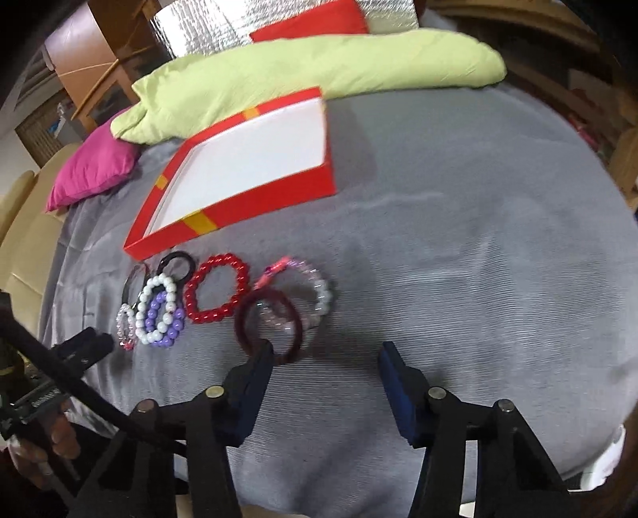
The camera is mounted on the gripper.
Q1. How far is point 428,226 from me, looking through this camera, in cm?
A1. It's roughly 15.8 cm from the lens.

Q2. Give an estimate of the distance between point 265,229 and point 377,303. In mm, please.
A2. 112 mm or so.

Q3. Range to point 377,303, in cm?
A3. About 14.4 cm from the camera.

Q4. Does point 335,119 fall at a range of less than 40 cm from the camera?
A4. yes

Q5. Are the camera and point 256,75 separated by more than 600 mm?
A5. no

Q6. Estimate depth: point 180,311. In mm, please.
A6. 178 mm from the camera.

